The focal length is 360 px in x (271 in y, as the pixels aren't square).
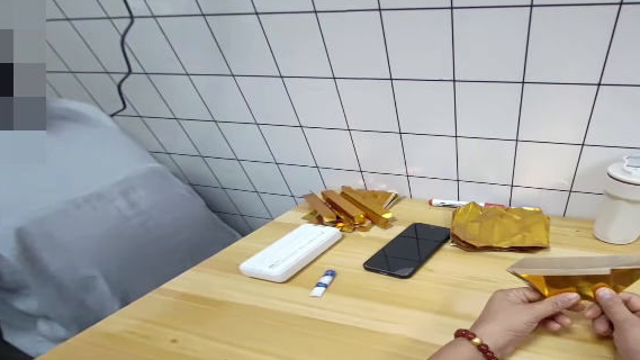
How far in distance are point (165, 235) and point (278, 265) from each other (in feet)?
0.953

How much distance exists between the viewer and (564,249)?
443mm

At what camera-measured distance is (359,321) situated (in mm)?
385

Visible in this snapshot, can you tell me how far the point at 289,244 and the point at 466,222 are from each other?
0.274 meters

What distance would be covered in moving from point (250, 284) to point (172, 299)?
0.094 m

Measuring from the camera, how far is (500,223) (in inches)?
20.67

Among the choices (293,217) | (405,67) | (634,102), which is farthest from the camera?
(293,217)

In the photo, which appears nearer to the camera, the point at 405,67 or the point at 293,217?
the point at 405,67

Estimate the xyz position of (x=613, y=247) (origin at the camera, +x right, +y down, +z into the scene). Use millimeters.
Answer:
(430, 109, 430)

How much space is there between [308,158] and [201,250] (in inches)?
12.21

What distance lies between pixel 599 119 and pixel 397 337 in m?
0.474

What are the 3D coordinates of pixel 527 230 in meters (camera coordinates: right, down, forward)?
(0.301, 0.083, 0.486)

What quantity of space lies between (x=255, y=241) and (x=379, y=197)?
0.251 m

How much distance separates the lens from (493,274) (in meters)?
0.418

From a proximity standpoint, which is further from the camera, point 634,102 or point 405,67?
point 405,67

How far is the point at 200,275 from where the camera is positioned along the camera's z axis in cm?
57.5

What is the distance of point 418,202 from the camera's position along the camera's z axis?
685mm

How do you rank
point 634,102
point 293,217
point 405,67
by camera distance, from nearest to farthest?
point 634,102, point 405,67, point 293,217

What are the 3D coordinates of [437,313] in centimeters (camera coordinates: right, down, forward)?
(12.1, 19.7, 37.3)

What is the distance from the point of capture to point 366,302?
426 mm

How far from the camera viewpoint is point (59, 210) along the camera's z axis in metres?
0.652

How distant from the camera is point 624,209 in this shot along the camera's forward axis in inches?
15.65
